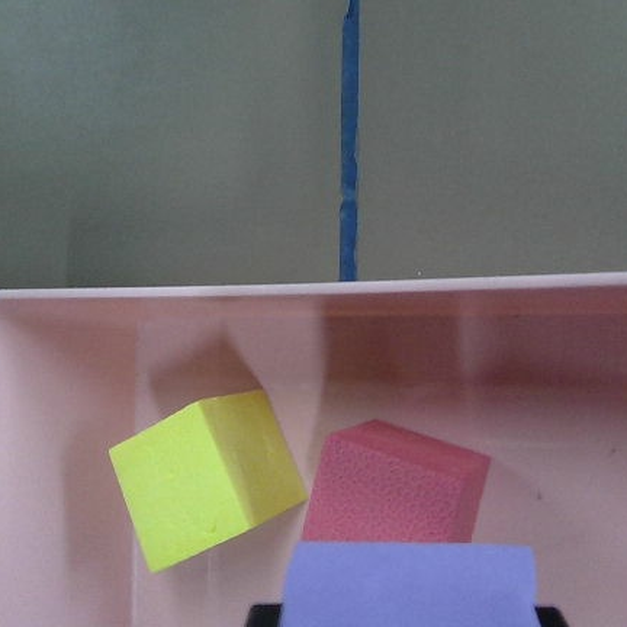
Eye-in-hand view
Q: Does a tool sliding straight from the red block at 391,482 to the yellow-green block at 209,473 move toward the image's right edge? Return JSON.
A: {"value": "no"}
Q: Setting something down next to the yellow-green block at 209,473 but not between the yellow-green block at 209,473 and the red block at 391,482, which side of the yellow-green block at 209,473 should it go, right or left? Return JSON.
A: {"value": "left"}
